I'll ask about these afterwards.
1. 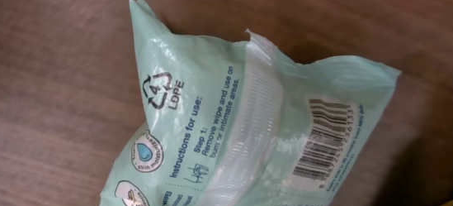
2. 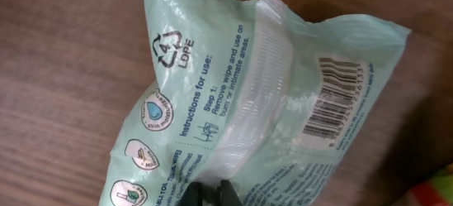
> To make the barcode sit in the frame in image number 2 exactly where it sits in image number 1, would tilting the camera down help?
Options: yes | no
no
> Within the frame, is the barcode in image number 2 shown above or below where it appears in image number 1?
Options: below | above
above
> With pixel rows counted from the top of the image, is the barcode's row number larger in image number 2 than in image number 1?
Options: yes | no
no
